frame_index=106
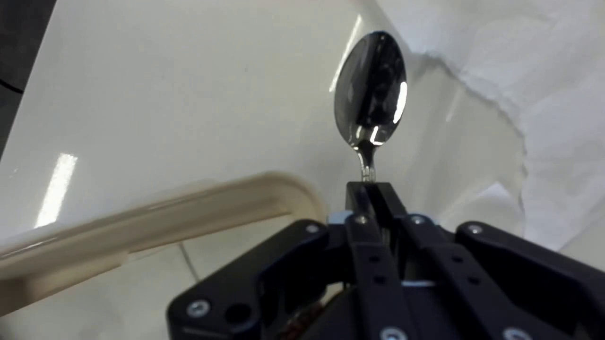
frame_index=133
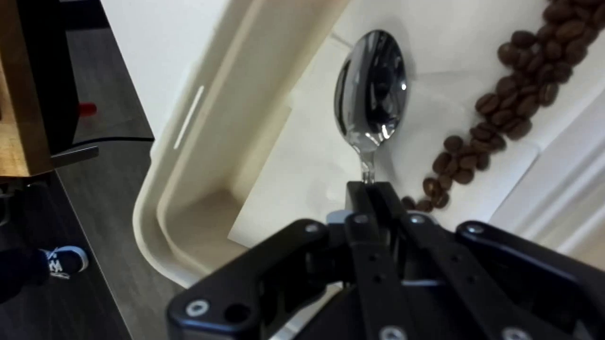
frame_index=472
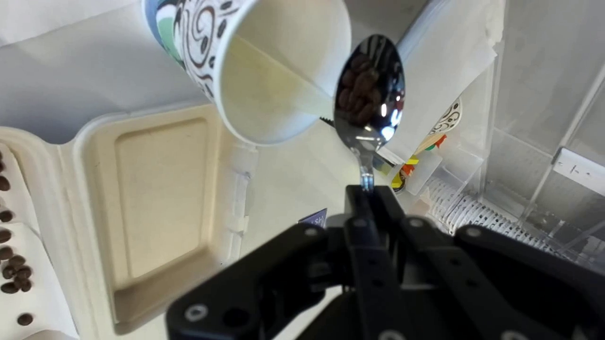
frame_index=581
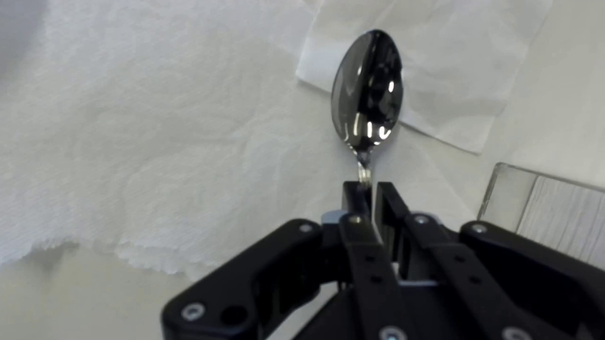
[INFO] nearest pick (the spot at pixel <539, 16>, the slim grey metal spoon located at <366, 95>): The slim grey metal spoon located at <366, 95>
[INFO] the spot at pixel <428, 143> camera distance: 19.5 cm
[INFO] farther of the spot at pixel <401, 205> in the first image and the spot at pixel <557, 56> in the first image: The spot at pixel <557, 56> in the first image
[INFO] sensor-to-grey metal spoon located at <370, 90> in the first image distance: 16.0 cm
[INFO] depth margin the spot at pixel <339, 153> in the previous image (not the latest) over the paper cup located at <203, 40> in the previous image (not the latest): 33.6 cm
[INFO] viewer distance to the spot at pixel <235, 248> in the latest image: 17.8 cm
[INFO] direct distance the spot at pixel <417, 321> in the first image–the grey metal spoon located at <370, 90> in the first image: 10.8 cm
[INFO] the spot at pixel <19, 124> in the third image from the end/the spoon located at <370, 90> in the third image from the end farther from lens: The spot at pixel <19, 124> in the third image from the end
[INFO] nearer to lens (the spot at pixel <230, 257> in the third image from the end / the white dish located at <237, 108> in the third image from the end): The white dish located at <237, 108> in the third image from the end
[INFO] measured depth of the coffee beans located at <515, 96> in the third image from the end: 16.5 cm
